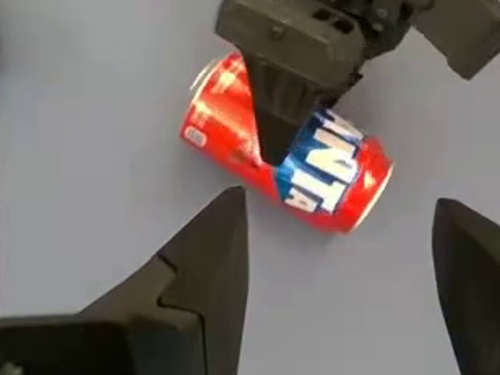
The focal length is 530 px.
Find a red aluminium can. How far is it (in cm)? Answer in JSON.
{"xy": [331, 177], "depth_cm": 27.9}
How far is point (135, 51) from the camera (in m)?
0.356
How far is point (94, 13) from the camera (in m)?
0.360
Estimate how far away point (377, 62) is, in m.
0.389
